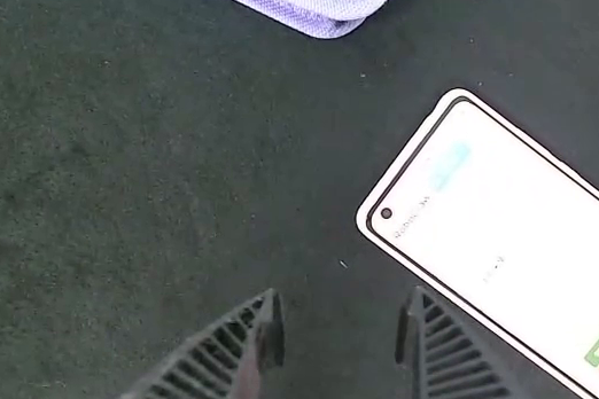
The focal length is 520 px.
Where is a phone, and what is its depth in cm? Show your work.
Location: (529, 299)
Edge pixels: (493, 331), (598, 190)
Size in the image = sqrt((598 - 493)**2 + (331 - 190)**2) = 176 px
Actual size ~ 7.9 cm
Distance = focal length * actual size / size in the image = 520 * 7.9 / 176 = 23.3 cm
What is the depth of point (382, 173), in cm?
23.5
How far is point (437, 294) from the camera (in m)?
0.237
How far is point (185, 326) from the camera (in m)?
0.239
